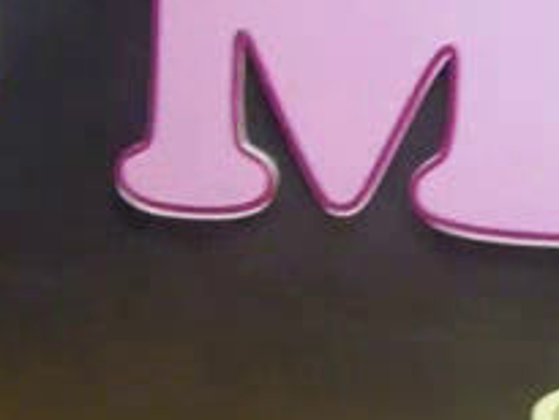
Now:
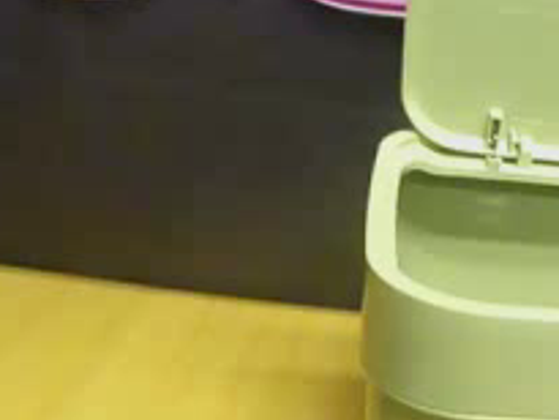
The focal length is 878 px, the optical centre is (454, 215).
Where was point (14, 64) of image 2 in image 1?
[111, 280]
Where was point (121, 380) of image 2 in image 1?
out of view
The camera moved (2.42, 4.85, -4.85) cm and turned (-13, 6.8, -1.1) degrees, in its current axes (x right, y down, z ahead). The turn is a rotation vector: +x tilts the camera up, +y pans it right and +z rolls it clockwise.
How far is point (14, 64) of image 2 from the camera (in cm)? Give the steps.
Same point in image 1: (111, 280)
Lens distortion: too large to triangulate
Depth ≈ 63.5 cm
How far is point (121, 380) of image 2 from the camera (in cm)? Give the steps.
Same point in image 1: out of view, so can't triangulate
Depth ≈ 66.6 cm
